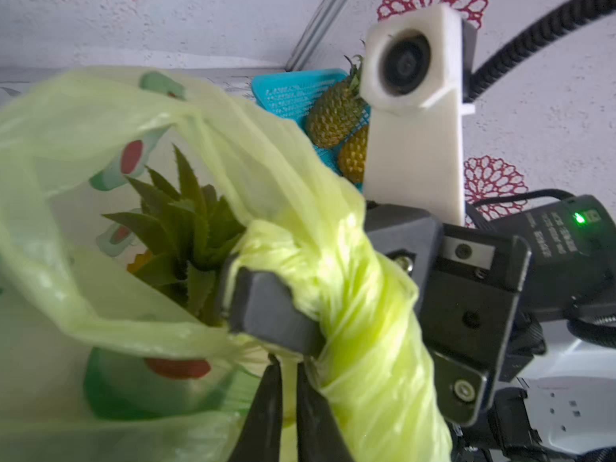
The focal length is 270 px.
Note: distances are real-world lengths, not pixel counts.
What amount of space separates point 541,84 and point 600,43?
2.99 inches

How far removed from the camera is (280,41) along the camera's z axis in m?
0.605

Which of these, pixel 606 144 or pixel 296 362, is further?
pixel 606 144

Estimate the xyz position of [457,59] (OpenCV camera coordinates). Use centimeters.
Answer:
(5.0, -5.5, 9.2)

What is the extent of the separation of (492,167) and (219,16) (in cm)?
60.1

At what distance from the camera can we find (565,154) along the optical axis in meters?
0.516

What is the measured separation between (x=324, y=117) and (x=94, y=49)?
14.77 inches

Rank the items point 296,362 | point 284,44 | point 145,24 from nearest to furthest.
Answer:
1. point 296,362
2. point 145,24
3. point 284,44

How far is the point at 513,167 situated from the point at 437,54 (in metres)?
0.613

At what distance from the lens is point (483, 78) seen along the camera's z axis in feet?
0.332

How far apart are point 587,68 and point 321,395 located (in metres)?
0.664

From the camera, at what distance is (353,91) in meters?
0.503

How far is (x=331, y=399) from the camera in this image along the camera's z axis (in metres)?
0.069

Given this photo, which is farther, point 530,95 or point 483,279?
point 530,95

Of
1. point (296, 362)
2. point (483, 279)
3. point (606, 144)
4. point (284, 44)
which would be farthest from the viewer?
point (284, 44)

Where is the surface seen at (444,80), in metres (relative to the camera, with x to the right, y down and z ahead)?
(0.045, -0.047, 0.090)

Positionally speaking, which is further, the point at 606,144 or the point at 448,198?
the point at 606,144

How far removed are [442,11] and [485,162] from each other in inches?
23.89

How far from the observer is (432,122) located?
0.102m

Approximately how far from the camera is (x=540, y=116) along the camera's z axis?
0.510 meters

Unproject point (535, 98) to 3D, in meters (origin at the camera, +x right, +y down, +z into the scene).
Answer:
(0.415, -0.228, 0.503)

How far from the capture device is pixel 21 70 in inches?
11.66

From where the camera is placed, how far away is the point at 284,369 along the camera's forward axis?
82mm
